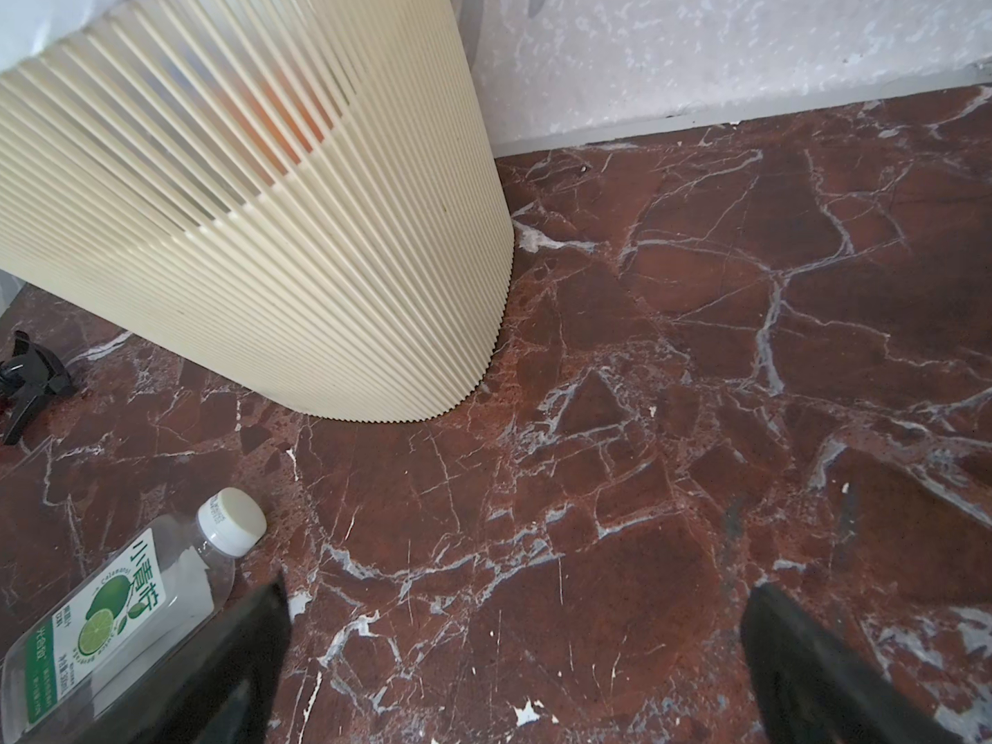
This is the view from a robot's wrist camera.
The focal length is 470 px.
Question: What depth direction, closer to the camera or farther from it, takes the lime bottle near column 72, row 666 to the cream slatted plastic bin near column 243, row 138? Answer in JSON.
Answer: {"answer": "closer"}

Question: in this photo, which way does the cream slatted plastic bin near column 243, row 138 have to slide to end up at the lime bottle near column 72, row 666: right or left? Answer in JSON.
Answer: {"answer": "left"}

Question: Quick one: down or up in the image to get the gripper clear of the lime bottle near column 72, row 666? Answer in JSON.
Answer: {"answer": "up"}

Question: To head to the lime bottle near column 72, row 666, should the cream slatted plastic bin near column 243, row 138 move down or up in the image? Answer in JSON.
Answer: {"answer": "down"}

